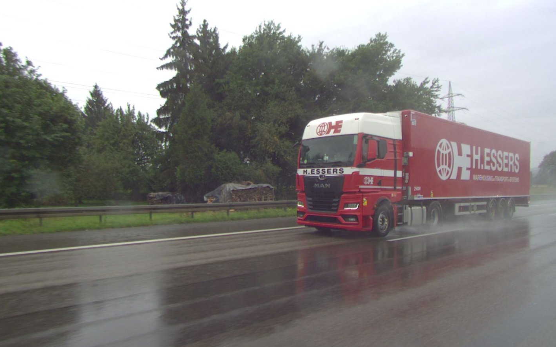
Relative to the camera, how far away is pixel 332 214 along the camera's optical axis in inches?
482

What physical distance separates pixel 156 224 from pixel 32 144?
22.9ft

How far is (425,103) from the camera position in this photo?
121 ft

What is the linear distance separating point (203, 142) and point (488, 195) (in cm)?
1976

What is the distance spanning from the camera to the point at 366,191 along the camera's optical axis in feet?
38.7

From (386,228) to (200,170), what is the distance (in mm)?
20640

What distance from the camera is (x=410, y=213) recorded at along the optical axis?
43.9ft

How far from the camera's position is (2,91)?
1535cm

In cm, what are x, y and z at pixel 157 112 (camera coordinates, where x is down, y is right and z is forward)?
(-558, -1147, 3655)

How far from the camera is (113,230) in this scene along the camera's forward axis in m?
12.7

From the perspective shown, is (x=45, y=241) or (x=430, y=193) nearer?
(x=45, y=241)

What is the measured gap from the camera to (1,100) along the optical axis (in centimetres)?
1568

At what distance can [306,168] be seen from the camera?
13.2 m

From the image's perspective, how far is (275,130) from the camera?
105 ft

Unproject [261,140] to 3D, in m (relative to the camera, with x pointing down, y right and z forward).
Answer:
(-2.61, -1.40, 31.91)

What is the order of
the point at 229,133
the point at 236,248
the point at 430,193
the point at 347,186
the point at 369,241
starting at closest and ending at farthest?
the point at 236,248 < the point at 369,241 < the point at 347,186 < the point at 430,193 < the point at 229,133

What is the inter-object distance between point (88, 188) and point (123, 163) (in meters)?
7.26

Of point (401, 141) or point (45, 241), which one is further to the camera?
point (401, 141)

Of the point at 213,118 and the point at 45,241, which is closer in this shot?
the point at 45,241

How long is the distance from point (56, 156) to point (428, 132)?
1717 centimetres

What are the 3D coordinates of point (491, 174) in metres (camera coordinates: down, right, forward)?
(0.06, 9.47, 18.49)

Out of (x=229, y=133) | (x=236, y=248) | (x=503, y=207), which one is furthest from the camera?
(x=229, y=133)

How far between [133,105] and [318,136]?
1773 inches
